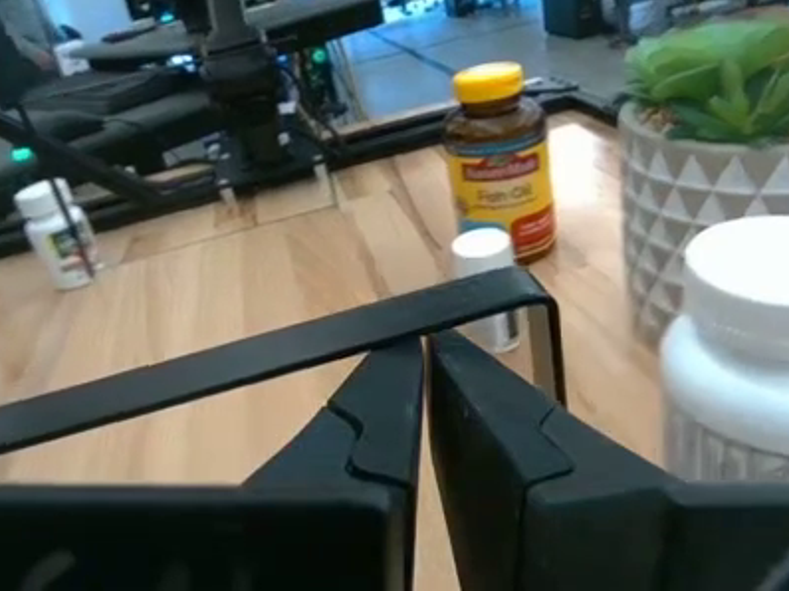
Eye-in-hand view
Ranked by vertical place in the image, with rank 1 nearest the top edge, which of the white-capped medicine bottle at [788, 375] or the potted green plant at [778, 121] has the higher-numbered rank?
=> the white-capped medicine bottle
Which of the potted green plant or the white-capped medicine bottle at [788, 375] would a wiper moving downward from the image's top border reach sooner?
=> the potted green plant
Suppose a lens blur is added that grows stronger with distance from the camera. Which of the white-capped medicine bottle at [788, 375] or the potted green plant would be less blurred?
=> the white-capped medicine bottle
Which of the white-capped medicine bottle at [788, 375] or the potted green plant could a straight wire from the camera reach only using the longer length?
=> the potted green plant
